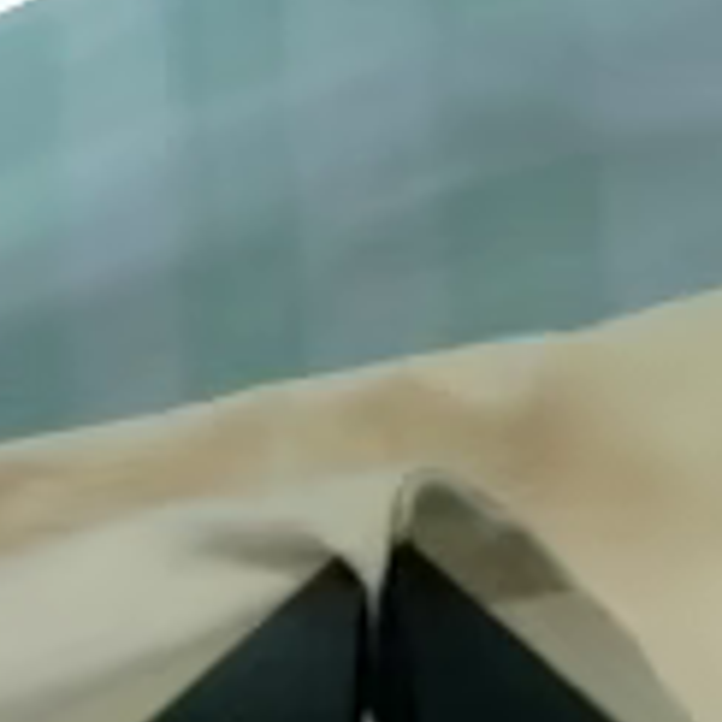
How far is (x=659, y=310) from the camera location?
26.1cm

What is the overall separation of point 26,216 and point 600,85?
169 millimetres

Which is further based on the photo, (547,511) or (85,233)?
(85,233)

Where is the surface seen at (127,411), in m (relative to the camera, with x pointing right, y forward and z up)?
(-0.059, 0.343, -0.013)

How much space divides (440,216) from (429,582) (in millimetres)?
131

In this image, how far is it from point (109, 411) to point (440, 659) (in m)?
0.21

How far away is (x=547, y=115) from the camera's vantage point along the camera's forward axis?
0.28 m

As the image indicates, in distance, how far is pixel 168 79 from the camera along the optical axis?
343 mm

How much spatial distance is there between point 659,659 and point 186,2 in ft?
0.65

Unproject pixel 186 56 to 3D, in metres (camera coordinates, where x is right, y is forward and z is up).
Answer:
(-0.044, 0.341, 0.077)

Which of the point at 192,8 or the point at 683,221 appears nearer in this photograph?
the point at 683,221

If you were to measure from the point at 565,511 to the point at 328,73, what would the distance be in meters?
0.12

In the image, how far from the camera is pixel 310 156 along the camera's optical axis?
317mm

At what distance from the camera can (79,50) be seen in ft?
1.19

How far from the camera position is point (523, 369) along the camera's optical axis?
0.889 ft

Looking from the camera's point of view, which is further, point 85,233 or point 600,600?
point 85,233

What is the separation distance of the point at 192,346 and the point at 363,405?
0.06 meters

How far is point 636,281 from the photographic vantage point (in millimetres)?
269

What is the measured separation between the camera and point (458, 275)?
0.29m

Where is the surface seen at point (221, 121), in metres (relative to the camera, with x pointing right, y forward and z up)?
(-0.034, 0.332, 0.059)

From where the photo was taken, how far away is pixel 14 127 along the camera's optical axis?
37.4 cm
